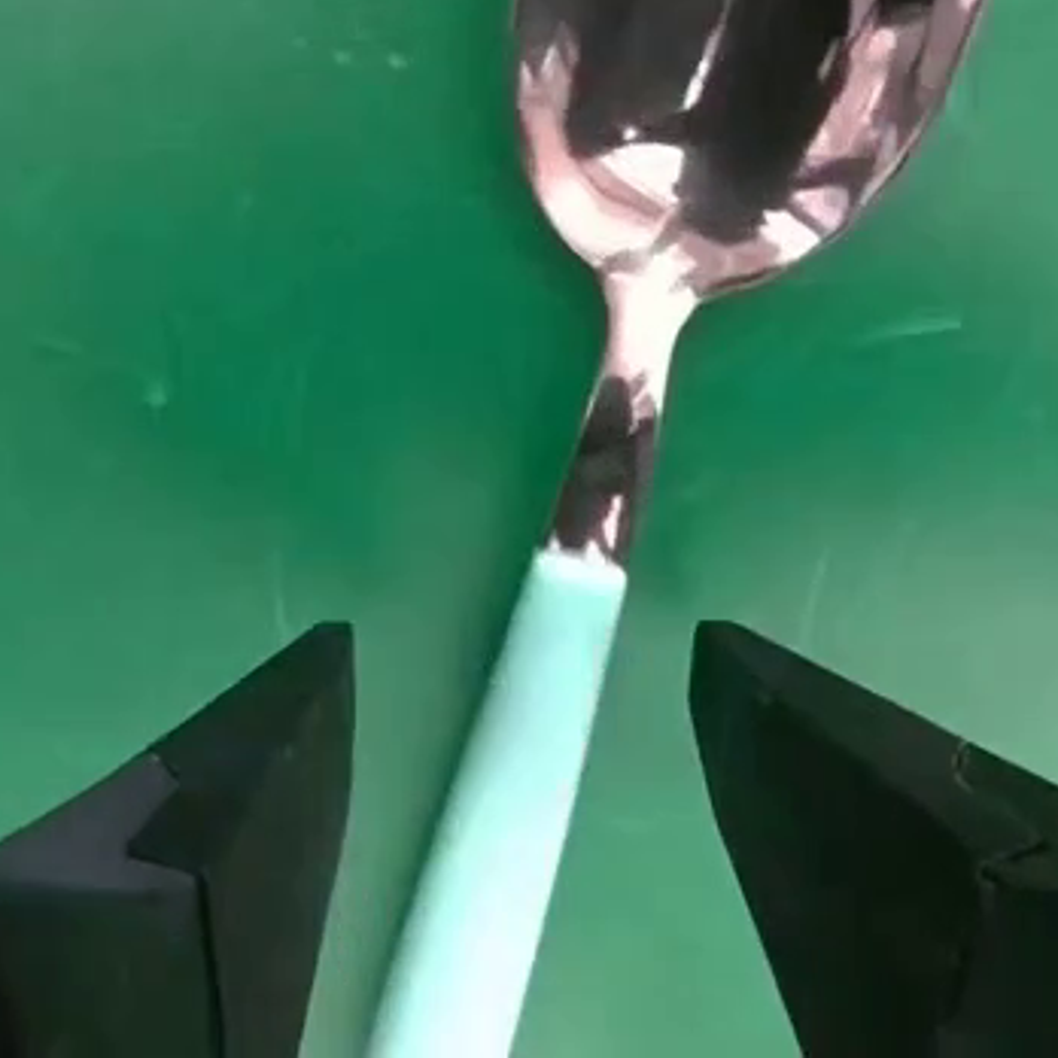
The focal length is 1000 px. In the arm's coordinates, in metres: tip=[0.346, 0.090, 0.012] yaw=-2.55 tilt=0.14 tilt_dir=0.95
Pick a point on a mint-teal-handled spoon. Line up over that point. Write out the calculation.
Mint-teal-handled spoon: at (627, 421)
Where the gripper would land: (552, 646)
Error right in the picture: about 0.006 m
Error up in the picture: about 0.026 m
Picture right, in the arm's axes = (cos(yaw), sin(yaw)) = (cos(-2.55), sin(-2.55)) = (-0.830, -0.558)
Picture up, in the arm's axes = (-sin(yaw), cos(yaw)) = (0.558, -0.830)
Move = error right * picture right + error up * picture up = 0.006 * (-0.830, -0.558) + 0.026 * (0.558, -0.830) = (0.010, -0.025) m
Target = tip + move = (0.346, 0.090) + (0.010, -0.025) = (0.356, 0.065) m
Distance to move = sqrt(0.010^2 + (-0.025)^2) = 0.027 m
Lined up before moving (within 0.02 m)? 0.027 >= 0.02, so no
